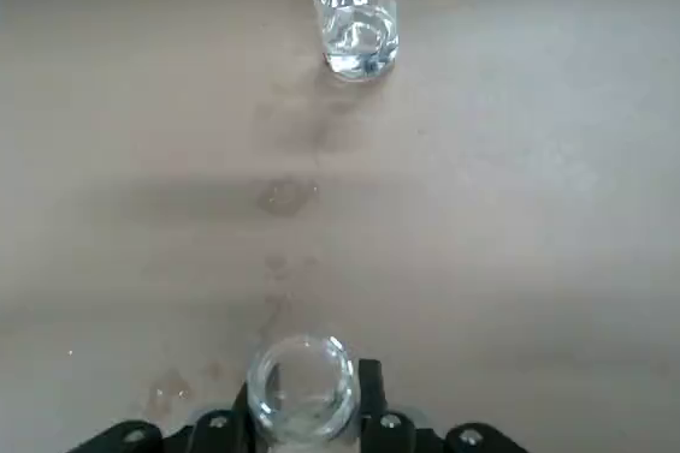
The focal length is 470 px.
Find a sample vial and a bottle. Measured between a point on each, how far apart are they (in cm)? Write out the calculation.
Sample vial: pixel (303, 373), depth: about 12.8 cm
Bottle: pixel (356, 29), depth: about 32.2 cm
Gap across the image: about 18.0 cm
Depth gap = 32.2 - 12.8 = 19.4 cm
Distance = sqrt(gap across the image^2 + depth gap^2) = sqrt(18.0^2 + 19.4^2) = 26.5 cm
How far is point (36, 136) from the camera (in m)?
0.381
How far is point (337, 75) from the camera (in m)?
0.360
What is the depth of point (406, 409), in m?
0.249
